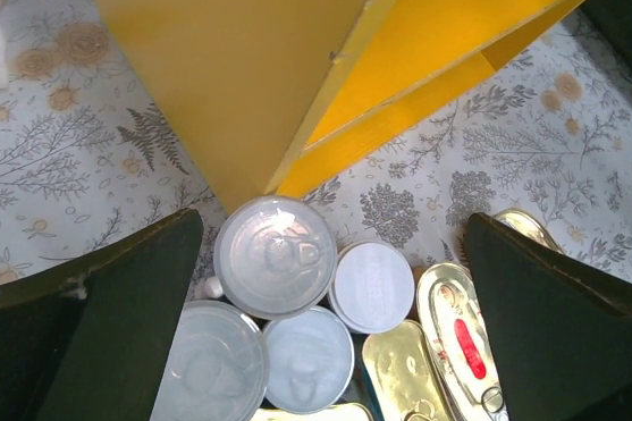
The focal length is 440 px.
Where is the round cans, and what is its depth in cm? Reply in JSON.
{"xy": [275, 257], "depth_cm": 23.8}
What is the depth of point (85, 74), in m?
0.377
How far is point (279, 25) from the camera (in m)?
0.133
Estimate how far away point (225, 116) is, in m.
0.229
